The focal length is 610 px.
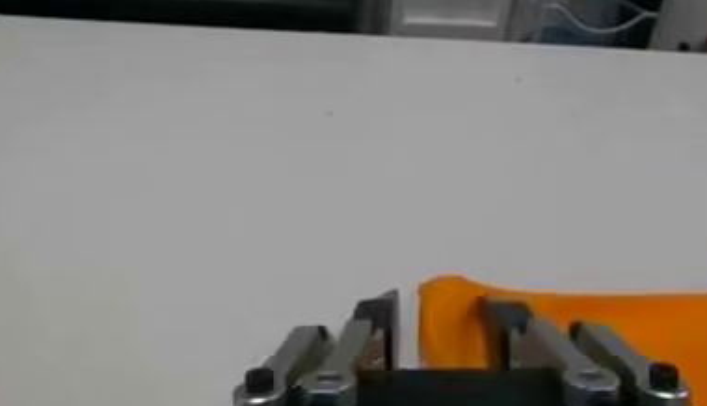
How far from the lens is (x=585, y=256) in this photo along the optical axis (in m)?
0.242

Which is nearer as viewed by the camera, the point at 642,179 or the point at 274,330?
the point at 274,330

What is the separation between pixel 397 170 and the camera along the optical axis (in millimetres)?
283

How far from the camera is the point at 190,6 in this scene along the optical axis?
1.599 meters

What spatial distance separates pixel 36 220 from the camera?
0.813 feet

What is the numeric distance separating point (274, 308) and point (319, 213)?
0.053 metres

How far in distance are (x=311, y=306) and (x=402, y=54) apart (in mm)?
213

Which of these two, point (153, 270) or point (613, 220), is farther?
point (613, 220)

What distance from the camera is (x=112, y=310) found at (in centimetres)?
21.5

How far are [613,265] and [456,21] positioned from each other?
1.323m

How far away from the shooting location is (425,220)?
0.839 feet

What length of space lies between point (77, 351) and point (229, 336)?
0.046 m

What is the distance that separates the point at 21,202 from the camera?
0.256 m

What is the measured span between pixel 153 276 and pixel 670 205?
0.731ft

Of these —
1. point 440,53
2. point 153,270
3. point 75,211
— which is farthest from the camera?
point 440,53

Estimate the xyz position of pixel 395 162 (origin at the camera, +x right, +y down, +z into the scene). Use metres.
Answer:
(0.020, -0.019, 0.288)

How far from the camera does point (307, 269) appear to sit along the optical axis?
23.2 cm

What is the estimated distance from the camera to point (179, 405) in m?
0.187

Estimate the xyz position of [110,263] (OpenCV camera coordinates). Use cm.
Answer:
(-8.7, 2.1, 23.1)

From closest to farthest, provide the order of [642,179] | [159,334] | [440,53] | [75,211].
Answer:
[159,334], [75,211], [642,179], [440,53]

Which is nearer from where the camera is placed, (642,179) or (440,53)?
(642,179)

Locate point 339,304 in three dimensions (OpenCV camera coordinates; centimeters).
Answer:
(-0.4, 3.5, 21.9)

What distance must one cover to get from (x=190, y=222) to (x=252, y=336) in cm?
6.3
